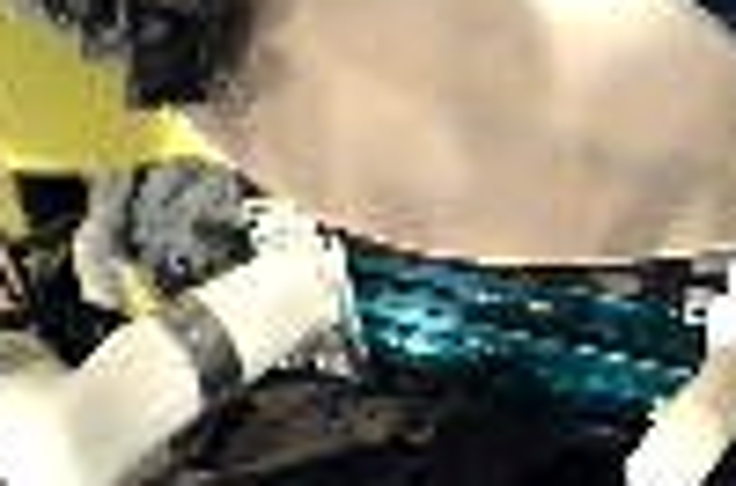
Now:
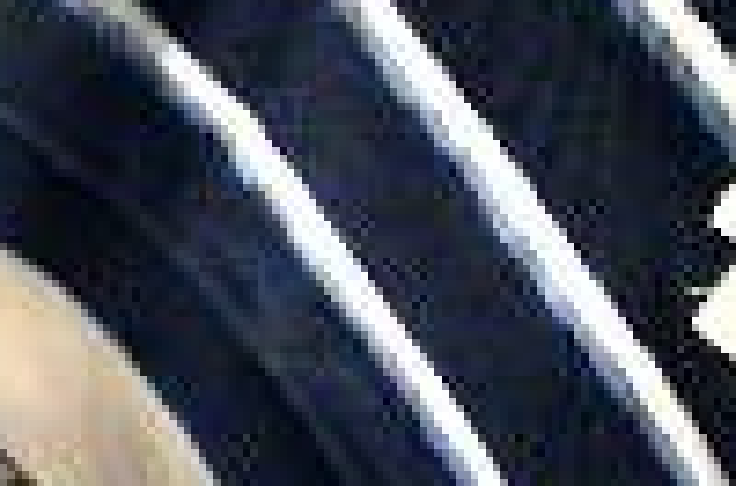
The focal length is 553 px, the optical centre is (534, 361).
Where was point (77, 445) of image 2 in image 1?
[539, 179]
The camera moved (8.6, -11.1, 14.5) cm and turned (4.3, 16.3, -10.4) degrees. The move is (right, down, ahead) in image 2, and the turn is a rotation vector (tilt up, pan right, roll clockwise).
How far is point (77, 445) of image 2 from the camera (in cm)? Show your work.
In image 1: (539, 179)
Lens distortion: too large to triangulate
Estimated depth ≈ 14.9 cm
